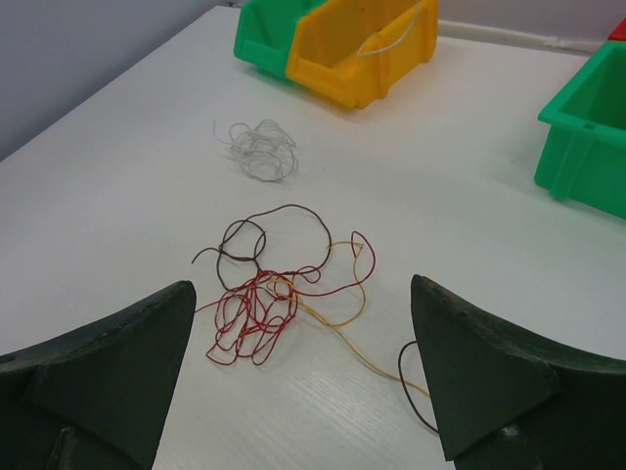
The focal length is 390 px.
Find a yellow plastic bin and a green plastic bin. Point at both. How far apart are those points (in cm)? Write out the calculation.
Yellow plastic bin: pixel (337, 34), depth ≈ 51.3 cm
Green plastic bin: pixel (581, 166), depth ≈ 30.2 cm
Difference in the image plane ≈ 28.0 cm
Depth difference = 51.3 - 30.2 = 21.1 cm
Distance = sqrt(difference in the image plane^2 + depth difference^2) = sqrt(28.0^2 + 21.1^2) = 35.1 cm
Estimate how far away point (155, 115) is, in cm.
56.5
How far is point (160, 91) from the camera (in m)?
0.603
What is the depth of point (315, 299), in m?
0.332
